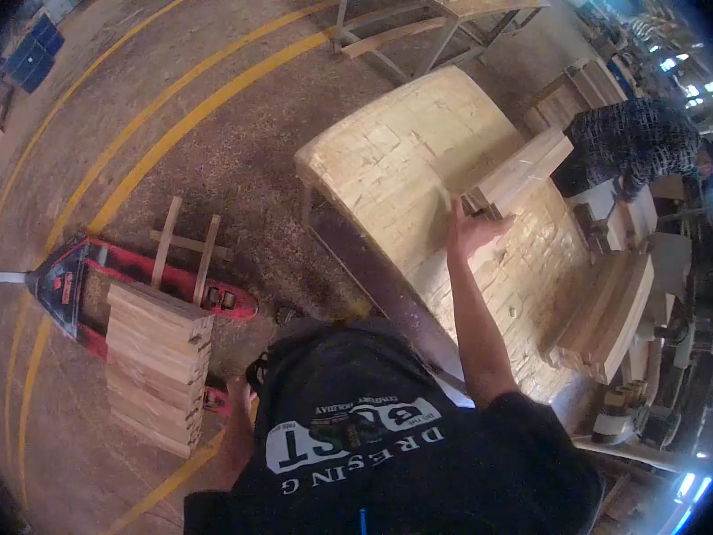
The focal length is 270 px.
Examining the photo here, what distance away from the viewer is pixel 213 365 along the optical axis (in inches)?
49.09

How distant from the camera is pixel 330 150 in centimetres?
52.7

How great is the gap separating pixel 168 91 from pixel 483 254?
76.06 inches

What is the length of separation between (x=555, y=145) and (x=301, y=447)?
0.87m

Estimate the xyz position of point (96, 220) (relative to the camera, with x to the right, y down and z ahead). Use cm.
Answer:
(-160.6, -30.1, 109.2)

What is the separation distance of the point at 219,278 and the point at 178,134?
95.0 cm

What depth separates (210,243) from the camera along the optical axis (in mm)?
1138

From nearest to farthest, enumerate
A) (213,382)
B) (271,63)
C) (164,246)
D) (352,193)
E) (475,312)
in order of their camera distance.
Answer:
(475,312) < (352,193) < (164,246) < (213,382) < (271,63)

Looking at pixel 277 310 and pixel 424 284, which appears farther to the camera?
pixel 277 310

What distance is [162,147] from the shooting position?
4.048 feet

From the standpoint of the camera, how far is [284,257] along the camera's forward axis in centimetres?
133.9

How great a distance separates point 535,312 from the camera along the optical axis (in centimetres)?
60.6

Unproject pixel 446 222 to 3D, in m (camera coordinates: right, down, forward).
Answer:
(0.197, -0.097, 0.567)

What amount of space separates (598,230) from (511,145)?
51.6cm

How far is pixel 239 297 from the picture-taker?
128.2cm

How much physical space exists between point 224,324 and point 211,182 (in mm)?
762

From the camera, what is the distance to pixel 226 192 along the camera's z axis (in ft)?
4.21

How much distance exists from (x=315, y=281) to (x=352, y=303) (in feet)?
0.72

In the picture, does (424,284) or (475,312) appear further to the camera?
(424,284)

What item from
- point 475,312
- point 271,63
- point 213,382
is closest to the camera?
point 475,312

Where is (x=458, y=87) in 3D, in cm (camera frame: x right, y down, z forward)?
(28.5, -49.7, 59.8)

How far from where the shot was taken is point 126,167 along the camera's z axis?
1158 millimetres

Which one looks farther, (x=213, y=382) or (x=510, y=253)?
(x=213, y=382)
